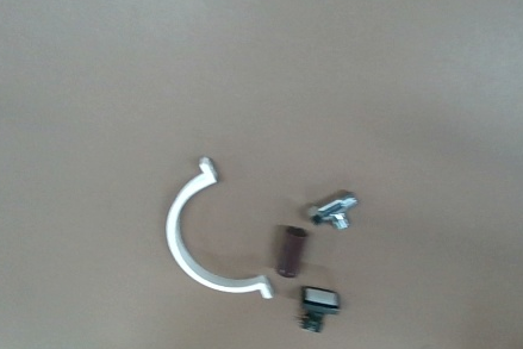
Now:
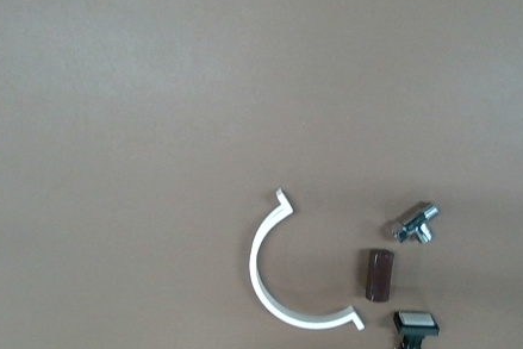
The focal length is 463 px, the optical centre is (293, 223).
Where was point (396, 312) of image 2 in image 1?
[303, 287]
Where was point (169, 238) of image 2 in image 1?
[93, 186]
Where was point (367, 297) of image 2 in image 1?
[277, 270]
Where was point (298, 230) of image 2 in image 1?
[220, 198]
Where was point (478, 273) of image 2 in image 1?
[386, 264]
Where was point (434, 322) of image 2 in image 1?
[337, 302]
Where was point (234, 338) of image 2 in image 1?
[148, 287]
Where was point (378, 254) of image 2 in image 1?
[293, 233]
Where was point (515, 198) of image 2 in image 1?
[432, 201]
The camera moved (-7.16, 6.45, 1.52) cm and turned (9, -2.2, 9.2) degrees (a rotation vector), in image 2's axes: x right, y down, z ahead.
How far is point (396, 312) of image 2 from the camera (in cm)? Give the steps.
In image 1: (303, 287)
Lens distortion: small
Corrected for the turn = (303, 287) rotated by (-9, 2.2, -9.2) degrees = (338, 359)
Disparity in x = 338 - 396 = -58 px
Pixels from centre = 338 - 293 = 45 px
Depth = (focal length * move right - pixels from centre * move ahead) / disparity = (463 * (-7.16) - 45 * 1.52) / (-58) = (-3315.08 - 68.4) / (-58) = -3383.48 / (-58) = 58.3 cm
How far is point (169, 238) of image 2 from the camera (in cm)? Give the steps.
In image 1: (93, 186)
Lens distortion: small
Corrected for the turn = (93, 186) rotated by (-9, 2.2, -9.2) degrees = (115, 289)
Disparity in x = 115 - 169 = -54 px
Pixels from centre = 115 - 293 = -178 px
Depth = (focal length * move right - pixels from centre * move ahead) / disparity = (463 * (-7.16) - (-178) * 1.52) / (-54) = (-3315.08 - (-270.56)) / (-54) = -3044.52 / (-54) = 56.4 cm
